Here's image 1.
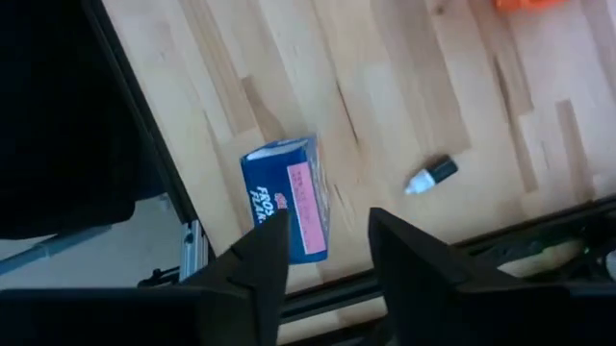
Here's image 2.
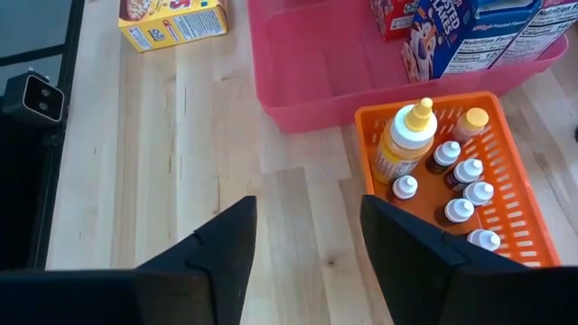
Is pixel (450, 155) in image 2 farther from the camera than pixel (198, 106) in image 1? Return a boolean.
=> false
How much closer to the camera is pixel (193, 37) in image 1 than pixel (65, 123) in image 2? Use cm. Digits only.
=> 5.7
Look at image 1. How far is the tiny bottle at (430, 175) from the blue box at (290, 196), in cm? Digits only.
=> 15.2
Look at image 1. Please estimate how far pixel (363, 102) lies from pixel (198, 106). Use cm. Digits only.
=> 15.8
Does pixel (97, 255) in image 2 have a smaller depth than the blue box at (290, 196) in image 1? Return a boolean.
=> false
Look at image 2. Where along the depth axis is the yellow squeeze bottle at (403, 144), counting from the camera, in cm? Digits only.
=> 19.6
